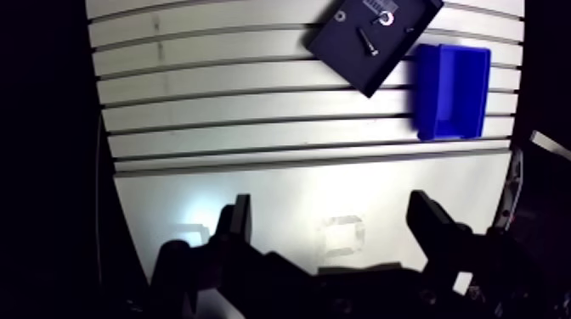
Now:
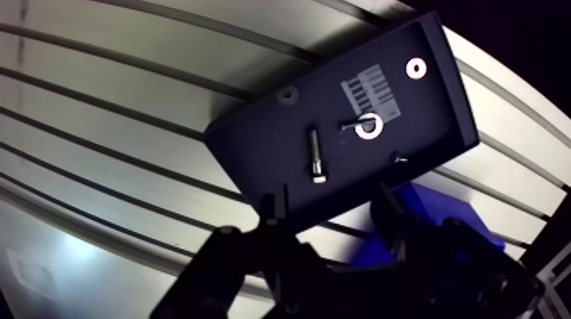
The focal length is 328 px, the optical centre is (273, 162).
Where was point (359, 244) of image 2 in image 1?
[412, 96]
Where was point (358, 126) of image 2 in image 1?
[380, 20]
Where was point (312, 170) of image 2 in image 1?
[369, 49]
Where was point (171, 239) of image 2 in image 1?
[301, 139]
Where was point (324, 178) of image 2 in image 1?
[377, 51]
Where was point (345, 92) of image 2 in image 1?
[366, 5]
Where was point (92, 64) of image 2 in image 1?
[221, 39]
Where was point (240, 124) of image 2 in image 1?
[322, 40]
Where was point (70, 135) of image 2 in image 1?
[212, 94]
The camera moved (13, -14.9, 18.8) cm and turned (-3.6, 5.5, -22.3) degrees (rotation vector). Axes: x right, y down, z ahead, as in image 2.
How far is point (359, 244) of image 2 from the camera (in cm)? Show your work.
In image 1: (412, 96)
Lens distortion: too large to triangulate
Depth by eye ≈ 34.3 cm
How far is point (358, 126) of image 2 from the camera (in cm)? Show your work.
In image 1: (380, 20)
Lens distortion: too large to triangulate
Depth by eye ≈ 27.0 cm
